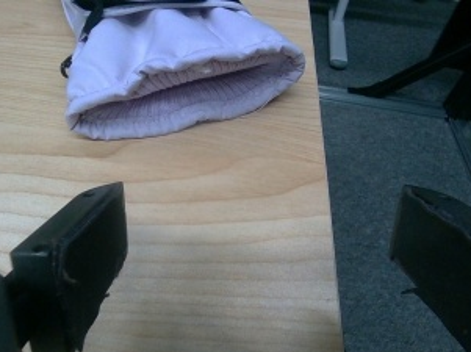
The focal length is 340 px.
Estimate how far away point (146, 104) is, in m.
0.157
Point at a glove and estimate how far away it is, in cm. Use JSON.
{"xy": [180, 63], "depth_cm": 14.4}
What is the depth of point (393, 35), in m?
1.553
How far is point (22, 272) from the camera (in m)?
0.063
